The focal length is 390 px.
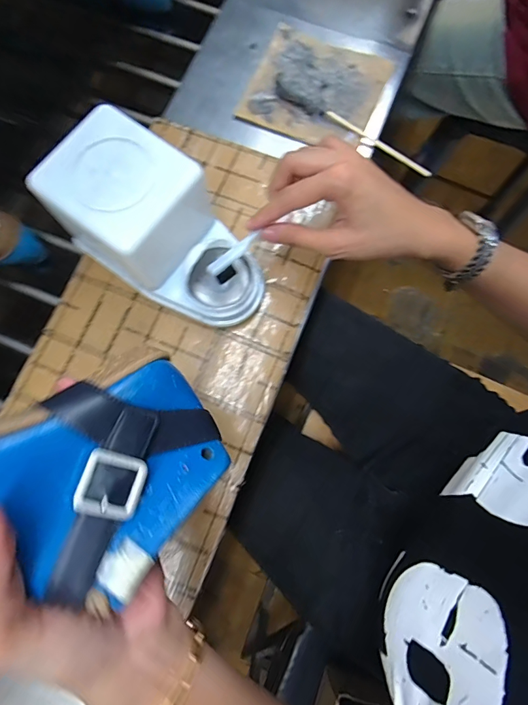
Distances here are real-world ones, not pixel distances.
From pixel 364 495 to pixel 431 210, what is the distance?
0.302 m

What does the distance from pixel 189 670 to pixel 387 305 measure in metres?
1.143

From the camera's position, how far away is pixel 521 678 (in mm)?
164

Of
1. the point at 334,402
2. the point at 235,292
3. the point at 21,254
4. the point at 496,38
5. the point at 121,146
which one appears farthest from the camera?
the point at 496,38

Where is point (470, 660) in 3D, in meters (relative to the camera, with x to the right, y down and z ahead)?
(0.097, 0.145, 0.183)

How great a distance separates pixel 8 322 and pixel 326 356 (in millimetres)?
370

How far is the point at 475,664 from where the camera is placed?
0.593 feet

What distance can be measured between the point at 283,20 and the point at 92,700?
2.108ft

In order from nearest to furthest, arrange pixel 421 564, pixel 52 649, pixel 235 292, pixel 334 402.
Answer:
pixel 52 649 → pixel 421 564 → pixel 235 292 → pixel 334 402

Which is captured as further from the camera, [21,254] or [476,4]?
[476,4]

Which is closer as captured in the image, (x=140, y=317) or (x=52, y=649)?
(x=52, y=649)

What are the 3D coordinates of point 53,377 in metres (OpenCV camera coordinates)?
(-0.201, 0.024, 0.370)

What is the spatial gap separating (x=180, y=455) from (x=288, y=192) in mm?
212

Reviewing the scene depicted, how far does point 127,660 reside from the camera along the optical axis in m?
0.196

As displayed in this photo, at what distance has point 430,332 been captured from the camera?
4.000 ft

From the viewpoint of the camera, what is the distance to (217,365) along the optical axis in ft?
1.232

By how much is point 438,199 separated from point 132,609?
1387mm

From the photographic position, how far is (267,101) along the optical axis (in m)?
0.442

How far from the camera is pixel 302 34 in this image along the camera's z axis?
0.463 m

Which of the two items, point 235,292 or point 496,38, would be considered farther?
point 496,38

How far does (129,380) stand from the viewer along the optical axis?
206 millimetres

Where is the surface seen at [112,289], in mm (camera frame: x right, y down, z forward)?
(-153, -63, 391)

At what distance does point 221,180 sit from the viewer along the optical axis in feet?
1.375
